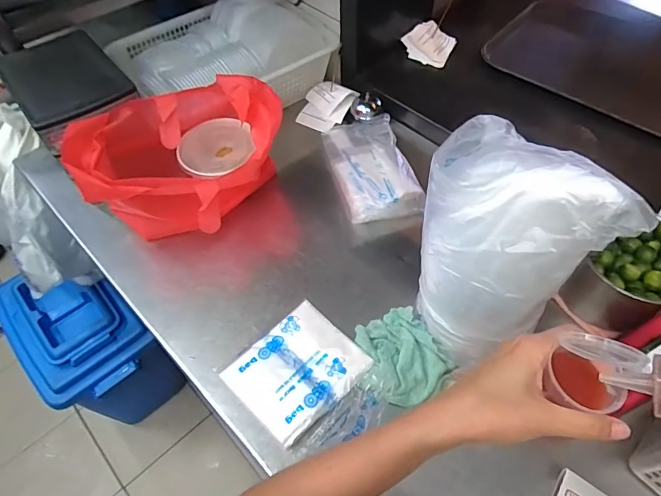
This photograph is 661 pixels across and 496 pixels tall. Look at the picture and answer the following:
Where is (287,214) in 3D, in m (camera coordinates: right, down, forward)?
(-0.080, -0.062, 0.818)

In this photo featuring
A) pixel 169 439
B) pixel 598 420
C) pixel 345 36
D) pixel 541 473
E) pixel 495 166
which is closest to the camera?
pixel 598 420

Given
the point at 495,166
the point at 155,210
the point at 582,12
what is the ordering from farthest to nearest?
the point at 582,12, the point at 155,210, the point at 495,166

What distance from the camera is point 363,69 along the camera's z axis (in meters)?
0.93

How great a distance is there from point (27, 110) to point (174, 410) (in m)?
1.06

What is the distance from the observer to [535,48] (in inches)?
37.28

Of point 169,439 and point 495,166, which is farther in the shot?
point 169,439

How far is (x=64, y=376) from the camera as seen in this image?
1019 millimetres

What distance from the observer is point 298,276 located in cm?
66.8

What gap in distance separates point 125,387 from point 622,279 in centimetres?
108.2

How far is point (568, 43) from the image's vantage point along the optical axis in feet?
3.15

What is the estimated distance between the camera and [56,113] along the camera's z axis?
0.69 meters

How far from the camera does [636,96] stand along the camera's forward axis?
884mm

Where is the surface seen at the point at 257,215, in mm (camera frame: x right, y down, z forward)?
(-129, -58, 775)

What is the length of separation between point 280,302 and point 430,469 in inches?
11.81

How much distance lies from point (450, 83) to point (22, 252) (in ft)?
3.02

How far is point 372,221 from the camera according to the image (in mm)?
730

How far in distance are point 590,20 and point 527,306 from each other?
0.90 meters

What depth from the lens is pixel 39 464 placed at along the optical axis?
4.216ft

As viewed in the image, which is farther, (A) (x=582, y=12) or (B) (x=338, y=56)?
(A) (x=582, y=12)

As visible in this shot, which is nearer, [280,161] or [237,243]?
[237,243]

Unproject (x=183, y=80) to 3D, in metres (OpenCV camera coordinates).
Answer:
(-0.256, -0.294, 0.773)

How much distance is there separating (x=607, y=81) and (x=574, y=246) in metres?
0.73
